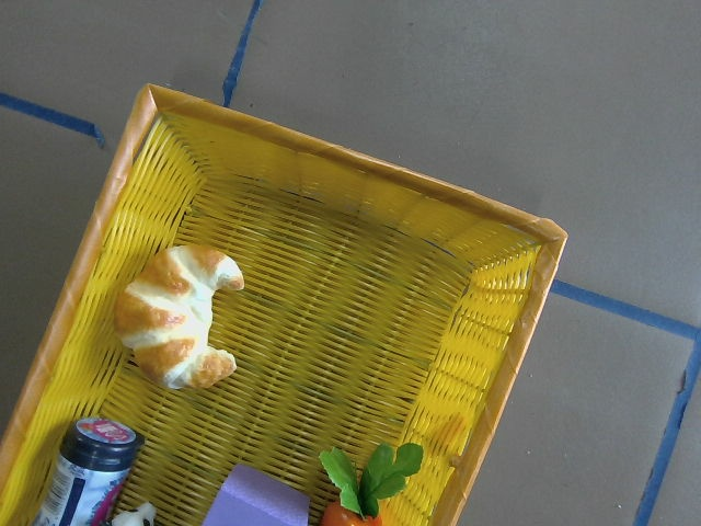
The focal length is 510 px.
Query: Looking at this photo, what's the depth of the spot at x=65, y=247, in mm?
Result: 389 mm
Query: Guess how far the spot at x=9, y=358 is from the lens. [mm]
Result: 387 mm
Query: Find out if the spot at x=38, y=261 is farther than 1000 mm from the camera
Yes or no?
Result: no
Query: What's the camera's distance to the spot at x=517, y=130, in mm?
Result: 384 mm
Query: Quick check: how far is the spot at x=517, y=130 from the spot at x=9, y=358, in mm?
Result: 425 mm
